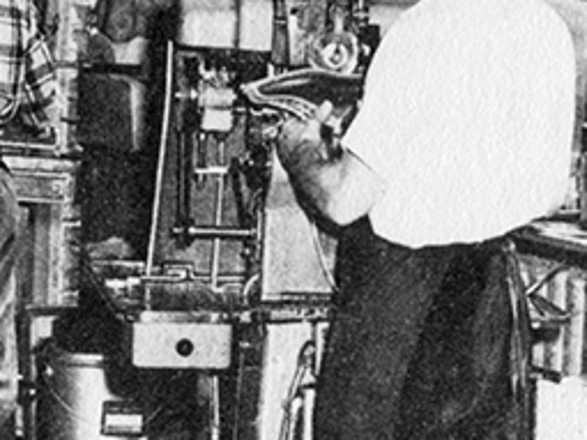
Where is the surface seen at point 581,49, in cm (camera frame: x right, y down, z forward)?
(81, -48, 570)

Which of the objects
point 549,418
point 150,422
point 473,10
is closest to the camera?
point 473,10

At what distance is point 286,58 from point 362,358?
3.24ft

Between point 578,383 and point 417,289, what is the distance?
1.03 meters

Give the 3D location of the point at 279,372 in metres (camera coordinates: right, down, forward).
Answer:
(-0.03, 0.32, 4.32)

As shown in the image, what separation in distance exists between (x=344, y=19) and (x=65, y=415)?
183cm

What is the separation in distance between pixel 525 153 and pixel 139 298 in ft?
3.75

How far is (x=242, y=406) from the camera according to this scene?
4413mm

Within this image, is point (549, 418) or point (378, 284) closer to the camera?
point (378, 284)

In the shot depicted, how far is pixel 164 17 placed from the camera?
668 centimetres

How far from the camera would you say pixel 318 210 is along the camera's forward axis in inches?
158

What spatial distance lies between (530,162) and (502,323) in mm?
322

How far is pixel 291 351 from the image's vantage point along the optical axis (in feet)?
14.2

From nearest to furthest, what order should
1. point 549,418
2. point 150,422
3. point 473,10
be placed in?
point 473,10 < point 549,418 < point 150,422

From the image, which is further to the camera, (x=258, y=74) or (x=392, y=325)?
(x=258, y=74)

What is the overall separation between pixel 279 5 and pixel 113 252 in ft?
6.50

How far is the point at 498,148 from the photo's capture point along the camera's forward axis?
385 centimetres

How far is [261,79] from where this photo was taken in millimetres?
4689

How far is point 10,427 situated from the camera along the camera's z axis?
5685 millimetres

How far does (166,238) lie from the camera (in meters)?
5.58

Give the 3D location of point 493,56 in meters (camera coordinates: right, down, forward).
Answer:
(0.38, -0.31, 3.84)

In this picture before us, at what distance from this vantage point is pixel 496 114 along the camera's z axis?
384 cm

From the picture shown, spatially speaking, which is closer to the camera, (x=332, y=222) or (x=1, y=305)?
(x=332, y=222)
